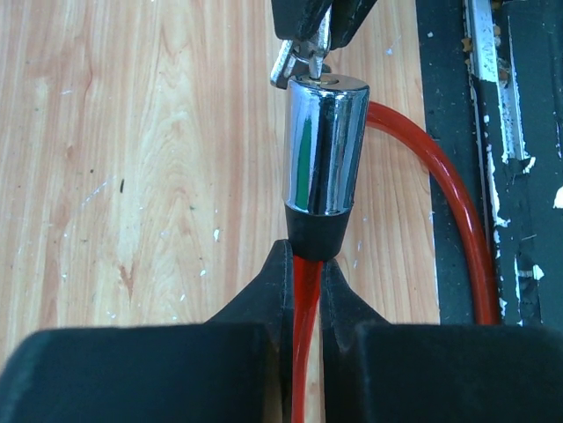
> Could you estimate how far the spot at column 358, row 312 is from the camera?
88 mm.
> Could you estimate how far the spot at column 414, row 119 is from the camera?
228 mm.
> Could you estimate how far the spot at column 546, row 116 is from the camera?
206 mm.
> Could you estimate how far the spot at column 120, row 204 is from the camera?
280 mm.
